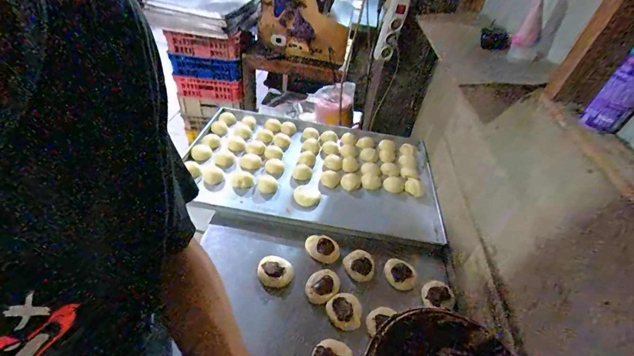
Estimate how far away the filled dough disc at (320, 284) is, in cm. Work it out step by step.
Opposite edges: (304, 286), (340, 286)
True size ≈ 7.1 cm
Size in the image = 340 - 304 = 36 px
Focal length ≈ 310 px
Distance = focal length · true size / size in the image = 310 · 7.1 / 36 = 61.1 cm
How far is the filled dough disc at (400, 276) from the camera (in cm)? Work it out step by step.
Opposite edges: (384, 274), (417, 274)
True size ≈ 7.1 cm
Size in the image = 417 - 384 = 33 px
Distance = focal length · true size / size in the image = 310 · 7.1 / 33 = 66.7 cm
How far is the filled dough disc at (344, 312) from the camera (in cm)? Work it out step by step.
Opposite edges: (344, 292), (344, 331)
True size ≈ 7.2 cm
Size in the image = 331 - 292 = 39 px
Distance = focal length · true size / size in the image = 310 · 7.2 / 39 = 57.2 cm
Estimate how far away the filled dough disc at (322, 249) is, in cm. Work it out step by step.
Opposite edges: (305, 249), (339, 249)
True size ≈ 7.8 cm
Size in the image = 339 - 305 = 34 px
Distance = focal length · true size / size in the image = 310 · 7.8 / 34 = 71.1 cm
